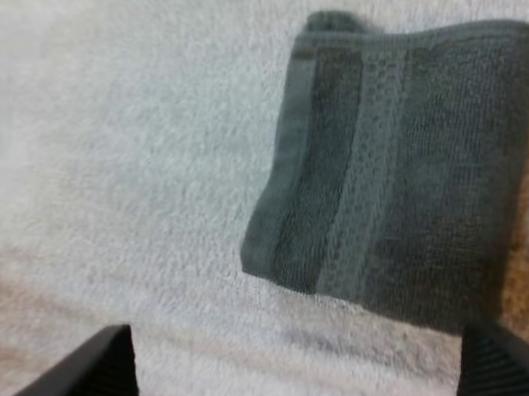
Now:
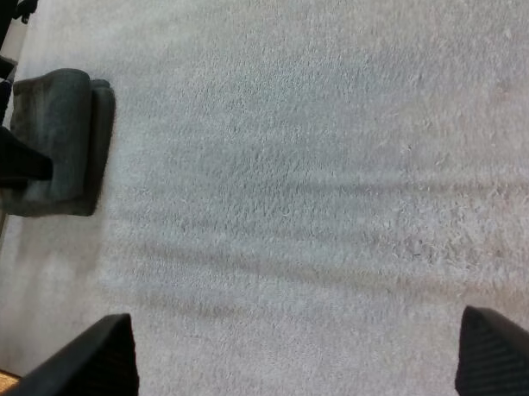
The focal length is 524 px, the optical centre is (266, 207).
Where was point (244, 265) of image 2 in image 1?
[174, 339]
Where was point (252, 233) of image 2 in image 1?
[182, 297]
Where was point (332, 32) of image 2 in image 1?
[281, 27]
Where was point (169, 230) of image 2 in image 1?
[72, 281]
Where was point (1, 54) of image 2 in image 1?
out of view
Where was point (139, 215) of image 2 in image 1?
[30, 255]
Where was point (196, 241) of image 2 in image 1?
[108, 299]
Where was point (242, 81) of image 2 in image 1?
[159, 84]
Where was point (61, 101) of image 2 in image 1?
out of view
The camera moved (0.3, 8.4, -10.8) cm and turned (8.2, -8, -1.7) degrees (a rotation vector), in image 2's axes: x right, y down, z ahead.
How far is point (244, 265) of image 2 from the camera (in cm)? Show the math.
In image 1: (174, 339)
Lens distortion: small
Without the rotation = (174, 339) rotated by (-8.2, 8, 1.7) degrees = (241, 418)
Parallax in y = 418 - 265 = 153 px
Pixels from centre = 418 - 207 = 211 px
Depth = (focal length * move down - pixels from centre * move ahead) / parallax = (524 * 8.4 - 211 * (-10.8)) / 153 = (4401.6 - (-2278.8)) / 153 = 6680.4 / 153 = 43.7 cm
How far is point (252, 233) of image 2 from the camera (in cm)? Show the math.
In image 1: (182, 297)
Lens distortion: small
Without the rotation = (182, 297) rotated by (-8.2, 8, 1.7) degrees = (251, 374)
Parallax in y = 374 - 233 = 141 px
Pixels from centre = 374 - 207 = 167 px
Depth = (focal length * move down - pixels from centre * move ahead) / parallax = (524 * 8.4 - 167 * (-10.8)) / 141 = (4401.6 - (-1803.6)) / 141 = 6205.2 / 141 = 44.0 cm
